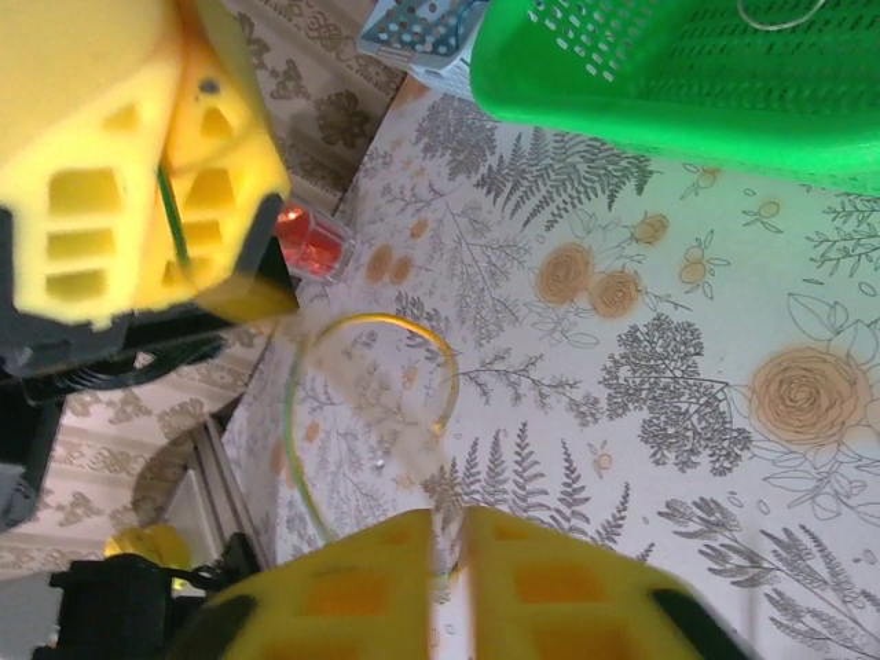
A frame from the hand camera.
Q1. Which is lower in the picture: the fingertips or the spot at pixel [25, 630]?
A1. The spot at pixel [25, 630].

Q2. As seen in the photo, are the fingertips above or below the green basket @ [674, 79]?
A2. Below.

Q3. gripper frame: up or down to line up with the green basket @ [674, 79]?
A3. Up.

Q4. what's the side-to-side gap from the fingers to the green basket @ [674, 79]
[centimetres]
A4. Right 13.3 cm.

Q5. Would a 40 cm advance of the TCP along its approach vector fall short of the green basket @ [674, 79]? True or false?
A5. False.

